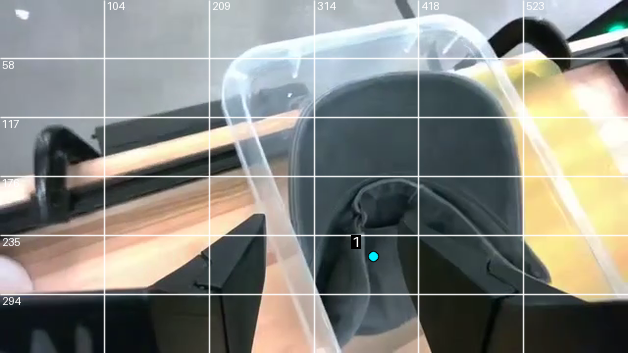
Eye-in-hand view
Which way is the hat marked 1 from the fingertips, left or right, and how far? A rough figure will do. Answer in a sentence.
Taken left-right from the claw, the hat marked 1 is located 4 centimetres to the right.

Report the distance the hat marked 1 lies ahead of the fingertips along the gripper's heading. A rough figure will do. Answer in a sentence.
Along the tool axis, the hat marked 1 sits beyond the tool tip by 14 centimetres.

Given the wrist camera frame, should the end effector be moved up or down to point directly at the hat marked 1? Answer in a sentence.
In my own camera frame, to point at the hat marked 1 I have to go down.

